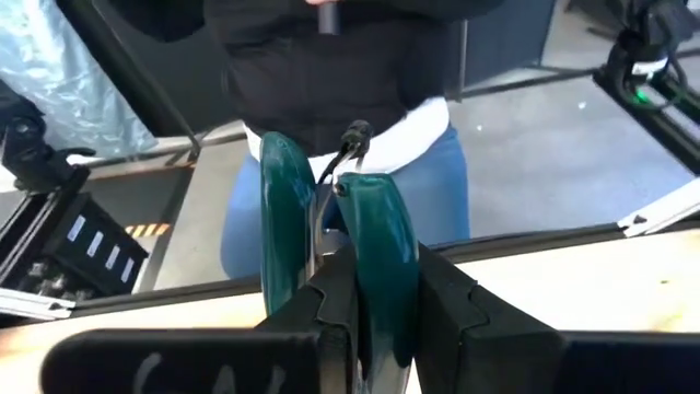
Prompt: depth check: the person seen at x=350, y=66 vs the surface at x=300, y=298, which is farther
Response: the person seen at x=350, y=66

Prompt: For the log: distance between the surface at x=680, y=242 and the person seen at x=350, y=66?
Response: 44.8 cm

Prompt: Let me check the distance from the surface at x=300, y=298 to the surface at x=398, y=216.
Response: 2.7 cm

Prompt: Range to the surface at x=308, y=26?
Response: 49.8 cm

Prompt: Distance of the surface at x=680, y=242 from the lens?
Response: 35.2 cm

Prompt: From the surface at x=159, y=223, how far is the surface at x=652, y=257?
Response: 165.2 cm

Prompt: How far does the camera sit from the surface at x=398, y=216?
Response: 7.8 cm

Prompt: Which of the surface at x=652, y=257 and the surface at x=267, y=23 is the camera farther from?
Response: the surface at x=267, y=23

